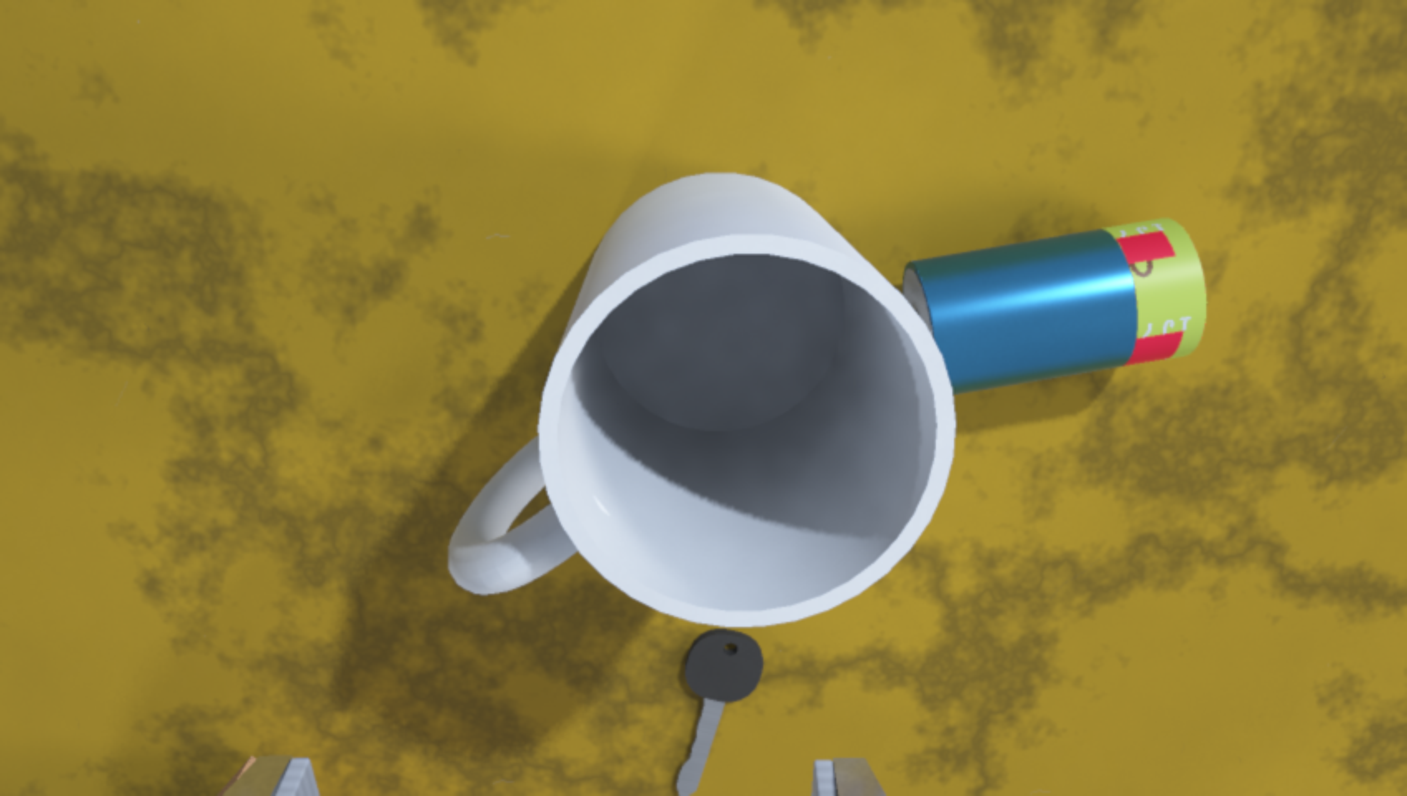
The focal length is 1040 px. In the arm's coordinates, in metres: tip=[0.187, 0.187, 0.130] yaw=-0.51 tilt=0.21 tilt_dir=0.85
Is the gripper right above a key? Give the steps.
Key: pixel (715, 687)
Where the gripper would land: (617, 413)
Gap right in the image ≈ 0.025 m
Gap up in the image ≈ -0.080 m
Image right, in the arm's axes = (cos(yaw), sin(yaw)) = (cos(-0.51), sin(-0.51)) = (0.873, -0.488)
Image up, in the arm's axes = (-sin(yaw), cos(yaw)) = (0.488, 0.873)
Move = gap right × image right + gap up × image up = 0.025 × (0.873, -0.488) + (-0.080) × (0.488, 0.873) = (-0.017, -0.082) m
Goal = tip + move = (0.187, 0.187) + (-0.017, -0.082) = (0.170, 0.105) m
Length of the move = √((-0.017)² + (-0.082)²) = 0.084 m
Lined up (within 0.02 m)? 0.084 ≥ 0.02, so no
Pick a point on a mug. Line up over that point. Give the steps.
Mug: pixel (725, 418)
Where the gripper would land: (617, 413)
Gap right in the image ≈ 0.028 m
Gap up in the image ≈ -0.001 m
Image right, in the arm's axes = (cos(yaw), sin(yaw)) = (cos(-0.51), sin(-0.51)) = (0.873, -0.488)
Image up, in the arm's axes = (-sin(yaw), cos(yaw)) = (0.488, 0.873)
Move = gap right × image right + gap up × image up = 0.028 × (0.873, -0.488) + (-0.001) × (0.488, 0.873) = (0.024, -0.015) m
Goal = tip + move = (0.187, 0.187) + (0.024, -0.015) = (0.211, 0.172) m
Length of the move = √(0.024² + (-0.015)²) = 0.028 m
Lined up before moving (within 0.02 m)? 0.028 ≥ 0.02, so no
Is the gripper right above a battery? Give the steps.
Battery: pixel (1061, 304)
Where the gripper would land: (617, 413)
Gap right in the image ≈ 0.100 m
Gap up in the image ≈ 0.034 m
Image right, in the arm's axes = (cos(yaw), sin(yaw)) = (cos(-0.51), sin(-0.51)) = (0.873, -0.488)
Image up, in the arm's axes = (-sin(yaw), cos(yaw)) = (0.488, 0.873)
Move = gap right × image right + gap up × image up = 0.100 × (0.873, -0.488) + 0.034 × (0.488, 0.873) = (0.104, -0.019) m
Goal = tip + move = (0.187, 0.187) + (0.104, -0.019) = (0.291, 0.168) m
Length of the move = √(0.104² + (-0.019)²) = 0.106 m
Lined up (within 0.02 m)? 0.106 ≥ 0.02, so no
